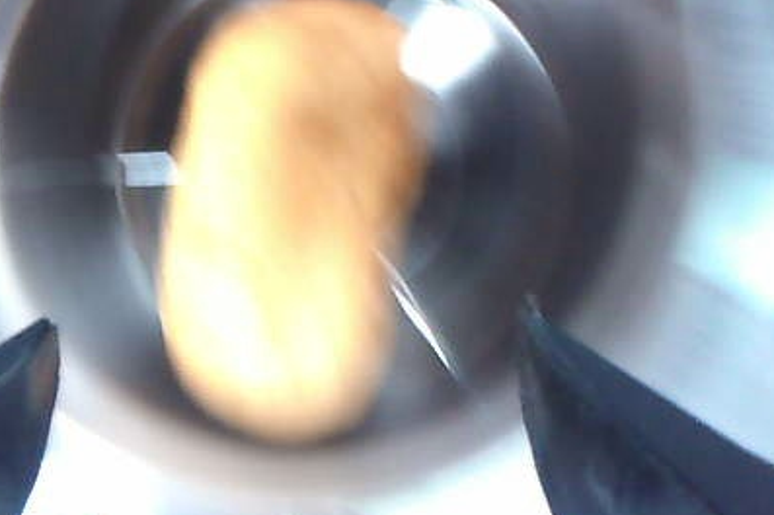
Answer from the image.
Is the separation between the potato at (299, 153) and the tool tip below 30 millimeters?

No

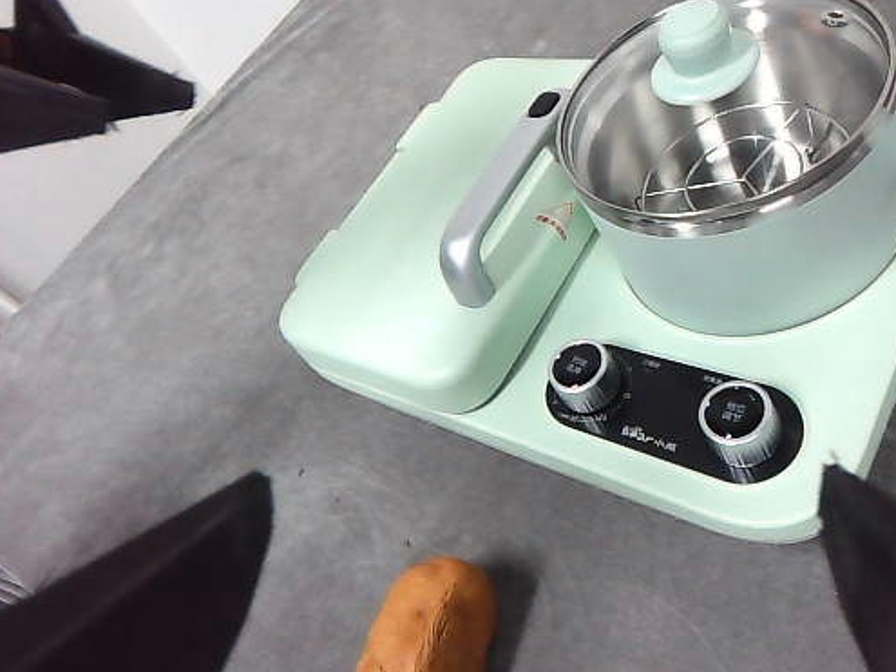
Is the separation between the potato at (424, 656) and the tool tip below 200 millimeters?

No

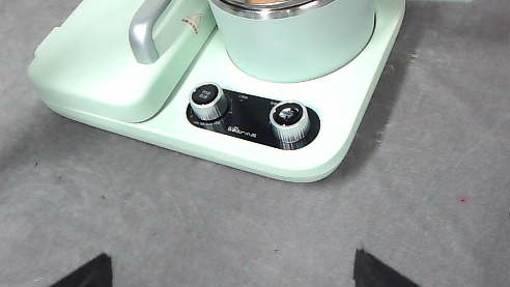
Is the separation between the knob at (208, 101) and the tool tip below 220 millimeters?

No

